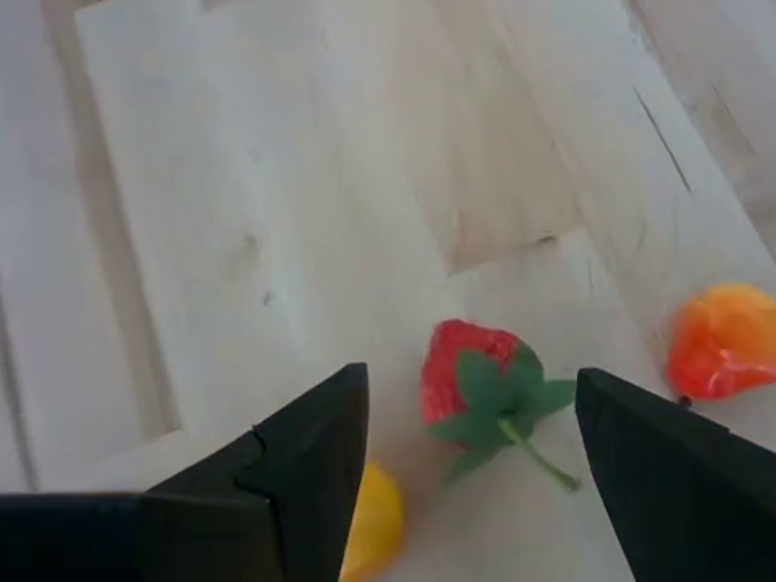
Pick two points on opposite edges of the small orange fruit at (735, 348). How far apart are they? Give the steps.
Physical size ~ 2.6 cm
Edge pixels: (717, 287), (748, 389)
Apparent size = sqrt((748 - 717)**2 + (389 - 287)**2) = 107 px
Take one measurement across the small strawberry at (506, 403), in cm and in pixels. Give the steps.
Physical size ~ 3.4 cm
Edge pixels: (423, 396), (560, 409)
Apparent size = sqrt((560 - 423)**2 + (409 - 396)**2) = 138 px
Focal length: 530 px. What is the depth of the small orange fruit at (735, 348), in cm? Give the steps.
Distance = focal length * physical size / apparent size = 530 * 2.6 / 107 = 12.9 cm
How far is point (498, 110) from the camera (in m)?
0.167
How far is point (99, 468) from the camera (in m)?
0.146
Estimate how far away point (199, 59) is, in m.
0.177
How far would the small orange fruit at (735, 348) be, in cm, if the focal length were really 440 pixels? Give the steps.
Distance = focal length * physical size / apparent size = 440 * 2.6 / 107 = 10.7 cm
